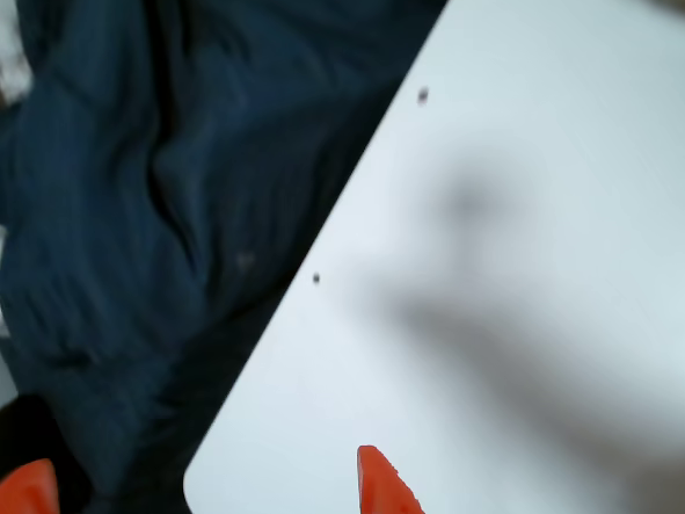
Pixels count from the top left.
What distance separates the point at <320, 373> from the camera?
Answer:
33.7 cm.
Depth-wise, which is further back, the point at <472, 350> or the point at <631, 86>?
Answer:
The point at <472, 350>, I'd say.
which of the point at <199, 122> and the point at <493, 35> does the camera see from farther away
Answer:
I think the point at <199, 122>.
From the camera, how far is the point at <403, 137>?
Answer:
Roughly 29.3 cm.
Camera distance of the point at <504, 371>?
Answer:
Maybe 25.5 cm.
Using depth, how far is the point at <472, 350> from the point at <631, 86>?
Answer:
My estimate is 17.5 cm.
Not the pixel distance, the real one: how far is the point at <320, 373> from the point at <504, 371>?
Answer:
That's roughly 14.7 cm.
